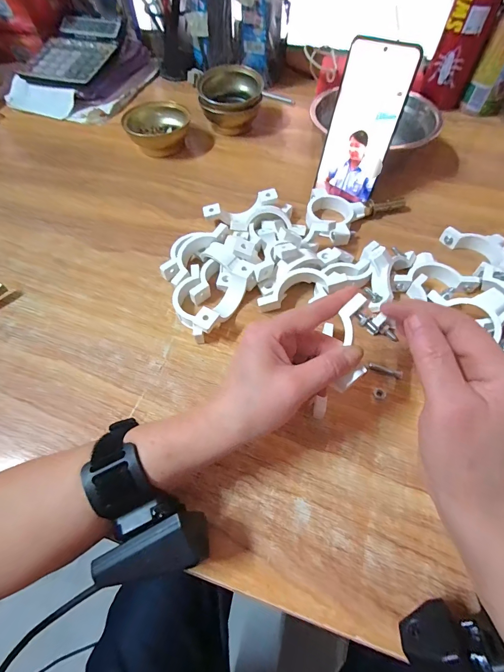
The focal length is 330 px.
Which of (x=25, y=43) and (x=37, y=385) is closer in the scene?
(x=37, y=385)

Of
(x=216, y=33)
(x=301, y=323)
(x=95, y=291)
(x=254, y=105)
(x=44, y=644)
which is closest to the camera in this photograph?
(x=301, y=323)

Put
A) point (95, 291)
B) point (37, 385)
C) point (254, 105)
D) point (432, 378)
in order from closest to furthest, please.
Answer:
point (432, 378) < point (37, 385) < point (95, 291) < point (254, 105)

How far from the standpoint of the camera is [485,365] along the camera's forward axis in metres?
0.174

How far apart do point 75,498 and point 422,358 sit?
0.713 ft

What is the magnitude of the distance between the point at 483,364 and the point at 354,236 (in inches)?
10.41

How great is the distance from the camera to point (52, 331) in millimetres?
334

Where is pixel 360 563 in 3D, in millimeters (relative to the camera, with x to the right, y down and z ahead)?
(75, 158, 229)

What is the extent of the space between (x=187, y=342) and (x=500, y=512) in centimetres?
26.1

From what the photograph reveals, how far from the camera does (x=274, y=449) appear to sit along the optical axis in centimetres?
27.0

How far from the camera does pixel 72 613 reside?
2.957 feet

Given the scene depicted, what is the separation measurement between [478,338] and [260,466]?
17.7 centimetres

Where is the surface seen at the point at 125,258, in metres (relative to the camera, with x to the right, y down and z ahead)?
(-0.150, -0.091, 0.389)

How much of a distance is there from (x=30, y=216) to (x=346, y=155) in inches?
16.35

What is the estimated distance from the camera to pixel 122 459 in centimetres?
20.4

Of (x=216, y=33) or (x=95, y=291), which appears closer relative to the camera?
(x=95, y=291)

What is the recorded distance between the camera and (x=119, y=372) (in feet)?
1.010

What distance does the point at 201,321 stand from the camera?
0.307 m

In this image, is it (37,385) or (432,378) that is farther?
(37,385)

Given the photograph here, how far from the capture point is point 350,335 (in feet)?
0.729

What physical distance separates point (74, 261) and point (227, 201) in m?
0.206

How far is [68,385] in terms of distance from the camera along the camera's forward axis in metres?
0.304

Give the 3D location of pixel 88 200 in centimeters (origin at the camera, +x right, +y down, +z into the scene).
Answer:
(-21.6, -17.9, 43.5)
